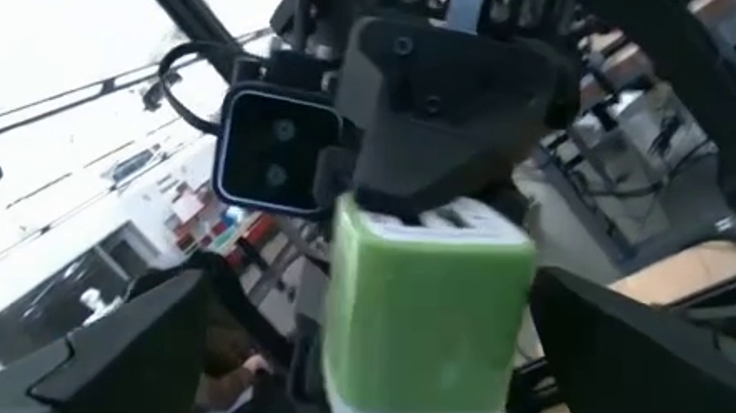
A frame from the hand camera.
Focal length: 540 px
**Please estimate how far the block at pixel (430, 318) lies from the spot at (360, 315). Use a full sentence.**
As the crow flies, the block at pixel (430, 318) to the spot at (360, 315) is 0.5 inches.

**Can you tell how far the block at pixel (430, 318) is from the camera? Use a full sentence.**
From the lens, the block at pixel (430, 318) is about 4.0 inches away.

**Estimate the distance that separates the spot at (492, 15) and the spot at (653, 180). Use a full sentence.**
The Euclidean distance from the spot at (492, 15) to the spot at (653, 180) measures 106.5 inches.

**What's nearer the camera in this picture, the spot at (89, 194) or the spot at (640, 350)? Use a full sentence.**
Between the spot at (89, 194) and the spot at (640, 350), the one more in the foreground is the spot at (640, 350).

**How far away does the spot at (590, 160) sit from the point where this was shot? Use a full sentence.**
The range from the camera to the spot at (590, 160) is 101.4 inches.

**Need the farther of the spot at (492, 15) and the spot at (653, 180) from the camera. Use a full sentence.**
Looking at the spot at (492, 15) and the spot at (653, 180), the one further back is the spot at (653, 180).

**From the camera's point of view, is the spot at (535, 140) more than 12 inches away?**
No.

